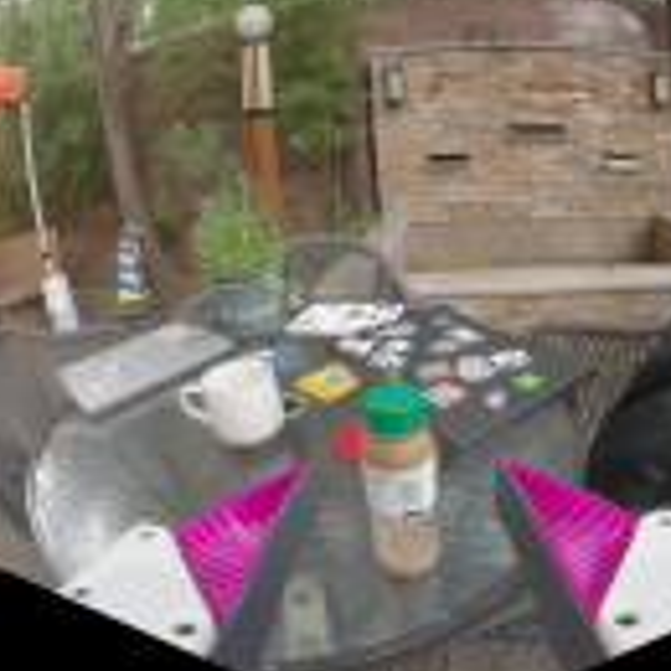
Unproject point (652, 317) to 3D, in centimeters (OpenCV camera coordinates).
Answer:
(143.5, -5.3, 169.5)

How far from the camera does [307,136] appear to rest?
2.871 metres

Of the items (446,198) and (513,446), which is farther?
(446,198)

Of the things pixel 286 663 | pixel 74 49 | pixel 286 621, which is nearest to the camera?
pixel 286 663

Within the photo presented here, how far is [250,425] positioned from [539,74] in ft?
11.386

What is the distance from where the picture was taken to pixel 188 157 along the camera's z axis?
2.672 meters

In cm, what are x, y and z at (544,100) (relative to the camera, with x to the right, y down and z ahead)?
(155.6, -179.3, 284.6)

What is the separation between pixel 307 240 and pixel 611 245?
292.6cm

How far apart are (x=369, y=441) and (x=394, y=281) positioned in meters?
0.937

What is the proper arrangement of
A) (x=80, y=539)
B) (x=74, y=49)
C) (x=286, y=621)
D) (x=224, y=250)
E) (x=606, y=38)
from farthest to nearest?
(x=74, y=49) → (x=606, y=38) → (x=224, y=250) → (x=80, y=539) → (x=286, y=621)

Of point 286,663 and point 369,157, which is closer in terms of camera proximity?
point 286,663

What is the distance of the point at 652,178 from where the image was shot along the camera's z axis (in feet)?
9.351

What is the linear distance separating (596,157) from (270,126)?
2484 mm

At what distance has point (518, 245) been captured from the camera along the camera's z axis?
335.3 cm

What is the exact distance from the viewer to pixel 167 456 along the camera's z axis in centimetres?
53.7

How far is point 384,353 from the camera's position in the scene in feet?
2.269

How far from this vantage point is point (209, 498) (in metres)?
0.460

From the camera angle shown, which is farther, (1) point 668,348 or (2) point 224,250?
(2) point 224,250

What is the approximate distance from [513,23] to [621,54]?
0.934 metres

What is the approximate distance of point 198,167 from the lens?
2700mm

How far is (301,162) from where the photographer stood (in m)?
3.448

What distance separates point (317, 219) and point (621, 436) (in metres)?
3.317

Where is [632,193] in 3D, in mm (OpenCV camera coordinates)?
(2380, -1126, 2953)
